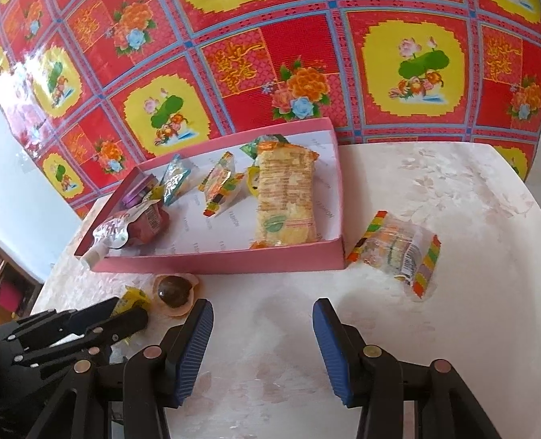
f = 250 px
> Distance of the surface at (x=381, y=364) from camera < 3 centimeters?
no
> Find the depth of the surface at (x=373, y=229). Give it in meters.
0.162 meters
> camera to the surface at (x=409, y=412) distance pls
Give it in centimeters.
8.2 centimeters
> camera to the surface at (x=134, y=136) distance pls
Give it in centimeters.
29.4 centimeters
